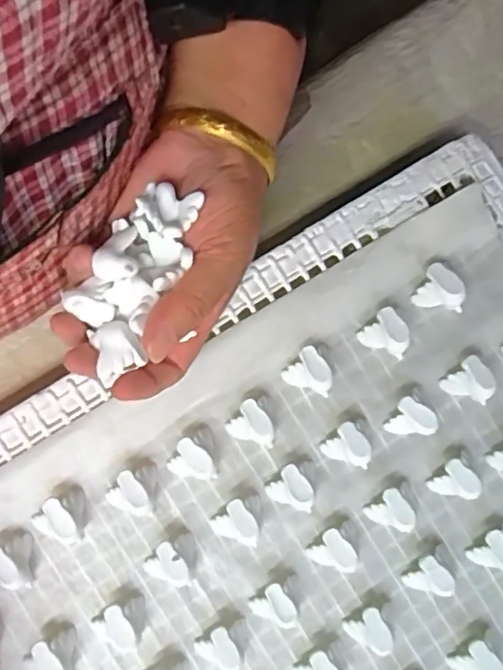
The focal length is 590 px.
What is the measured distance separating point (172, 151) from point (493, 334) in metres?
0.219

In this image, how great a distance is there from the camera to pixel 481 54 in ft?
1.605

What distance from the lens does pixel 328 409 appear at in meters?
0.359

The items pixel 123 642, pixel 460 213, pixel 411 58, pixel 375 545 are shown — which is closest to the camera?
pixel 123 642

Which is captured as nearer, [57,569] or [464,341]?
[57,569]

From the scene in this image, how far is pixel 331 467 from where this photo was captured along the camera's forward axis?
356 mm

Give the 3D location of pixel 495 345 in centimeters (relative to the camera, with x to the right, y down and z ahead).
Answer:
(14.7, 0.8, 37.8)

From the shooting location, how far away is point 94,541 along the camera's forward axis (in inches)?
12.76

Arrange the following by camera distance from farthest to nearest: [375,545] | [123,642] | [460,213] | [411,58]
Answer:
[411,58]
[460,213]
[375,545]
[123,642]

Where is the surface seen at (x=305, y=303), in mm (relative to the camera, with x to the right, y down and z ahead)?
(31, -17, 359)

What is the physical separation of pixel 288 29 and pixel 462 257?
17.0 centimetres

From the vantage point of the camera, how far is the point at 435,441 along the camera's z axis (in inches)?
14.33

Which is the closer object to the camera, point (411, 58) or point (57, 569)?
point (57, 569)

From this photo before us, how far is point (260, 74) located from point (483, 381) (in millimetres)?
204

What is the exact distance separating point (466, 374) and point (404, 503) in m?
0.083

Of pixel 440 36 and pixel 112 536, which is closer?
pixel 112 536

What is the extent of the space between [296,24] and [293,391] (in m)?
0.189

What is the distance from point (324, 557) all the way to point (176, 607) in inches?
3.59

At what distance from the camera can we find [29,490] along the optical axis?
315 mm

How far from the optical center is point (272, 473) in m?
0.349

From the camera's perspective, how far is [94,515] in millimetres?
326

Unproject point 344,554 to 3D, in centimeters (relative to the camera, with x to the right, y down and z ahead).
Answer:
(5.3, 12.5, 33.2)

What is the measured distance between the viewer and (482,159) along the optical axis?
0.403 meters
